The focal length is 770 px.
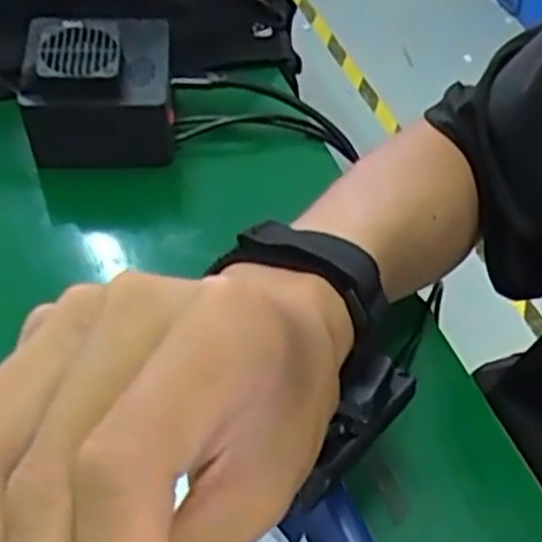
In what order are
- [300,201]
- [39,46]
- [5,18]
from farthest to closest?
[300,201]
[5,18]
[39,46]

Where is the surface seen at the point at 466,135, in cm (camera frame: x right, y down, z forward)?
(9.3, -6.3, 37.2)

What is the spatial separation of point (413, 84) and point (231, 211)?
53.19 inches

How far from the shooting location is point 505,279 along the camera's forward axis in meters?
0.40

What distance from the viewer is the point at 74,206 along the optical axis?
474 millimetres

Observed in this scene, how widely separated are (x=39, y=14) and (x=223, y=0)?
10.9 cm

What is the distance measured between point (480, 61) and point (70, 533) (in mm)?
1864

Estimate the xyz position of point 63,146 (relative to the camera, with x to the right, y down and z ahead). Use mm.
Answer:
(-112, -66, 433)

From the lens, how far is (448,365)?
0.36 metres

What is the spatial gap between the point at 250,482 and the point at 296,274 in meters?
0.09

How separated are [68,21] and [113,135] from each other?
7.1 cm

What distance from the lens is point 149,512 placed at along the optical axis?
0.14 meters

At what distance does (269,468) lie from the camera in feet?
0.61

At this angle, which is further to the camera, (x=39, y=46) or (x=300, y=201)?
(x=300, y=201)

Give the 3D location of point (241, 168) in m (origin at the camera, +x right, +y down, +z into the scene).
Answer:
(-0.018, -0.062, 0.487)

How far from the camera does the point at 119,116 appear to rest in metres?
0.42

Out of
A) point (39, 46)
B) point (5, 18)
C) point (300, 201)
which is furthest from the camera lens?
point (300, 201)

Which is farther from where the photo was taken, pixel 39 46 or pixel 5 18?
pixel 5 18

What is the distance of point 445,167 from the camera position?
1.189 ft

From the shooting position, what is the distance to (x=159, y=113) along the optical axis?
42.1 centimetres

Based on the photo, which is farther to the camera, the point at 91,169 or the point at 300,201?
the point at 300,201

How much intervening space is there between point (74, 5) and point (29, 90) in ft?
0.27

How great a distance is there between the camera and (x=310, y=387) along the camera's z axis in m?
0.20
